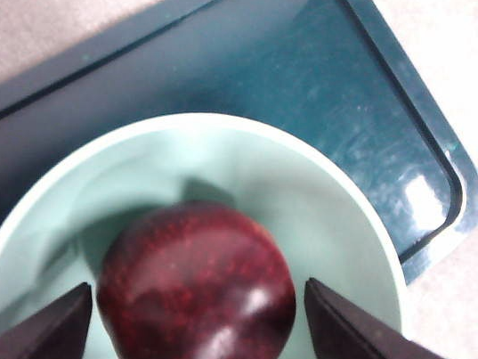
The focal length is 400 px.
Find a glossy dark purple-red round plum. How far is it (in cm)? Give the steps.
Pixel: (198, 302)
Edge pixels: (113, 343), (281, 253)
Span in the image = √((281 - 113)² + (343 - 253)²) = 191 px
True span ≈ 5.4 cm
Distance = focal length · true span / span in the image = 400 · 5.4 / 191 = 11.3 cm
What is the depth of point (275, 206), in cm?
14.8
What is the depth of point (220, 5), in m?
0.182
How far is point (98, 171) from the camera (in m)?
0.125
